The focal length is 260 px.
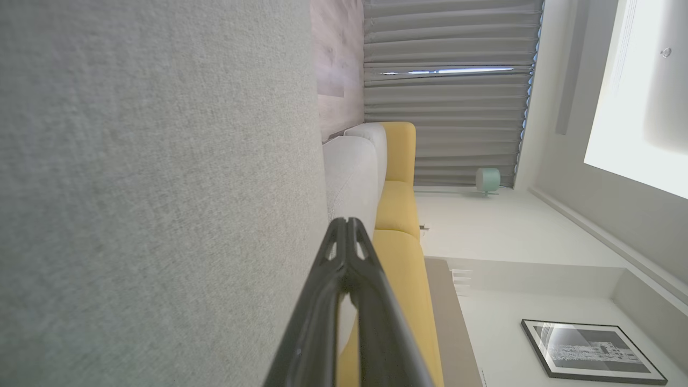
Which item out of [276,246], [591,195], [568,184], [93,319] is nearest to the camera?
[93,319]

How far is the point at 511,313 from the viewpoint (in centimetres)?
176.7

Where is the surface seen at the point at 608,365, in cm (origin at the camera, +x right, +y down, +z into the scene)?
(144.0, 88.0, 132.9)

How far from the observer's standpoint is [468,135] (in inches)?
132.59

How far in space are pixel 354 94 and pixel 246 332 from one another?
2820mm

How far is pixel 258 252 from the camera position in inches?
8.15

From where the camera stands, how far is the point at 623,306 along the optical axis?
173.4 centimetres

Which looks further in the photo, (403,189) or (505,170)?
(505,170)

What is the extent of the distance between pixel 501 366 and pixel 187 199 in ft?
6.004

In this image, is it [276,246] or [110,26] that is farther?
[276,246]

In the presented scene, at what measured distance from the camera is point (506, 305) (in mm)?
1834

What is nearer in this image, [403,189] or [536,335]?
[536,335]

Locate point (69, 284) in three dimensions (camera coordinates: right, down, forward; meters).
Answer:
(-0.099, 0.029, 0.089)

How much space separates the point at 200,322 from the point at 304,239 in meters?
0.162

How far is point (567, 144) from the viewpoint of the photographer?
9.195 ft

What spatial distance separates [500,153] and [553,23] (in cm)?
150.4

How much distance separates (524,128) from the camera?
3178 mm

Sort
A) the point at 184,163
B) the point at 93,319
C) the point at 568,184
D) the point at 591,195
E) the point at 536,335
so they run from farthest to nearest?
1. the point at 568,184
2. the point at 591,195
3. the point at 536,335
4. the point at 184,163
5. the point at 93,319

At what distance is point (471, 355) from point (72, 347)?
57.64 inches

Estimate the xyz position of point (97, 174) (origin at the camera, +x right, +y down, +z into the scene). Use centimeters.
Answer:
(-9.5, -1.1, 9.7)

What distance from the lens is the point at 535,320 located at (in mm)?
1669

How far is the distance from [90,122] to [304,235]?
226 millimetres

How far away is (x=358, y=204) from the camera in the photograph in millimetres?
871
